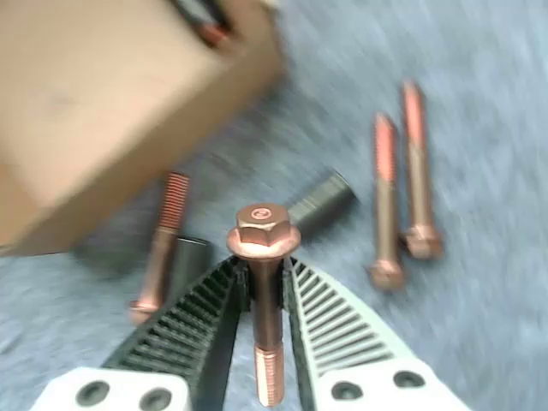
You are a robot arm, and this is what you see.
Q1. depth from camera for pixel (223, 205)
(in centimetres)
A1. The camera is 19.6 cm from pixel (223, 205).

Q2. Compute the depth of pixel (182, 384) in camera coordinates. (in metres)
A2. The depth is 0.071 m.

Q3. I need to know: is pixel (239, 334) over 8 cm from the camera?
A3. yes

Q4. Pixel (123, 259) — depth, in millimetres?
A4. Approximately 201 mm.

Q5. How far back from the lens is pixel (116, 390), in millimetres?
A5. 71 mm from the camera.

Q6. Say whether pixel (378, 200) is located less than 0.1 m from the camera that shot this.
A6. no

